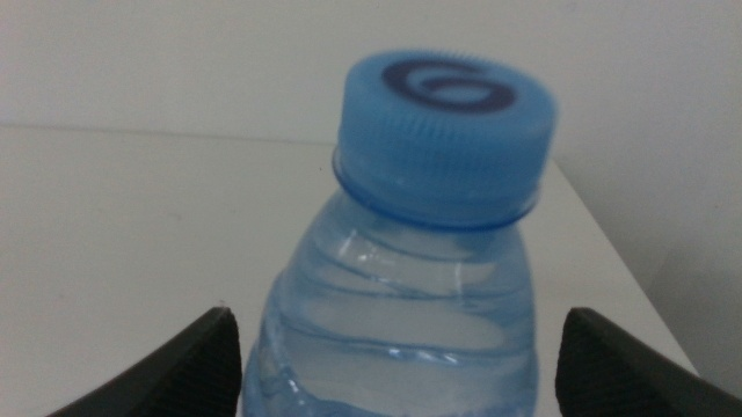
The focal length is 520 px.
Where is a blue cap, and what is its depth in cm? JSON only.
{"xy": [446, 125], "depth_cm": 36.8}
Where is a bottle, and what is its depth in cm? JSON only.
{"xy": [395, 337], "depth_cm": 24.4}
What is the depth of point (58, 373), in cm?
20.9
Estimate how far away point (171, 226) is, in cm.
29.0
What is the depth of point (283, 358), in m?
0.23
